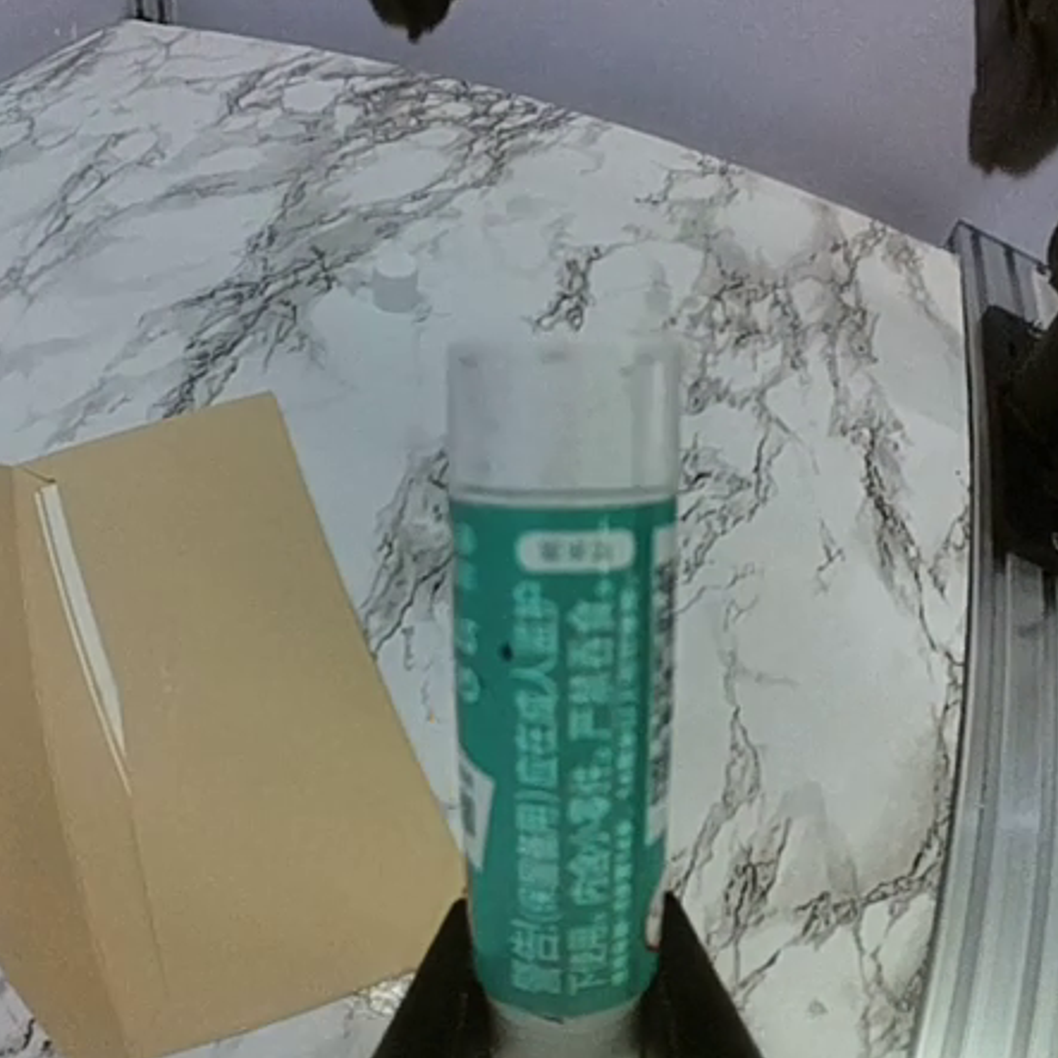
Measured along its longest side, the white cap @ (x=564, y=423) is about 0.017m.
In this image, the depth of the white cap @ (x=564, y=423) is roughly 0.057m.
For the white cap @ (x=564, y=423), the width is 0.011m.
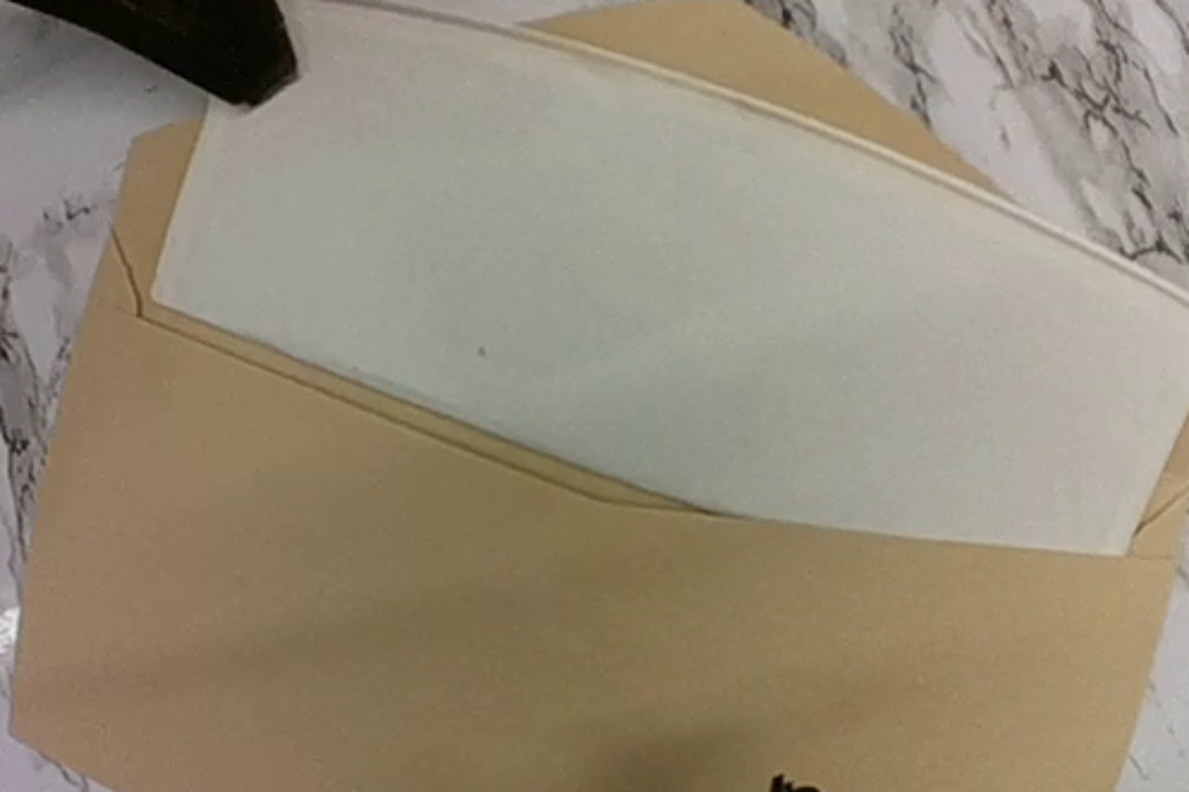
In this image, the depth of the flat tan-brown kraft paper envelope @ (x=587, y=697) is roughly 0.133m.
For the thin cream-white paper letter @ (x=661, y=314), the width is 0.065m.
